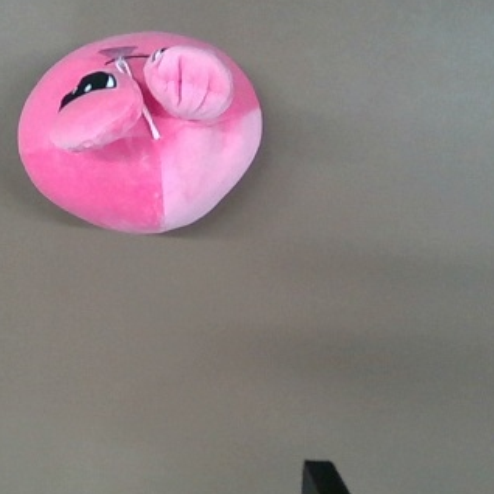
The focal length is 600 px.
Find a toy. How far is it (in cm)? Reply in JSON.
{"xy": [121, 160], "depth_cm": 41.1}
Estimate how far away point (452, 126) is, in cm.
54.0
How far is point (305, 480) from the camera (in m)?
0.152
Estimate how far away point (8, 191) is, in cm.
55.0
